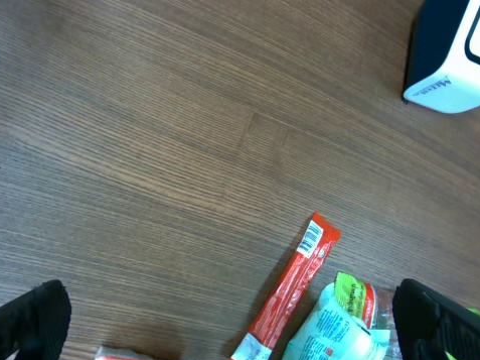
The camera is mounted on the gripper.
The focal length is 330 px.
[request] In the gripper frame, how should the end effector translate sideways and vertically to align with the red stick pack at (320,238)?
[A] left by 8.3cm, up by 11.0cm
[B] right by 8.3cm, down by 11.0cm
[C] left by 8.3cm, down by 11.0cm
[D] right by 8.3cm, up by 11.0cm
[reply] [B]
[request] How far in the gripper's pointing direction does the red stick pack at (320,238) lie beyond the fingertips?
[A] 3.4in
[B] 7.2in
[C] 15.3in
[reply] [B]
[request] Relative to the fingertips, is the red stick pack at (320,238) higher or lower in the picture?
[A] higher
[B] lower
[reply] [A]
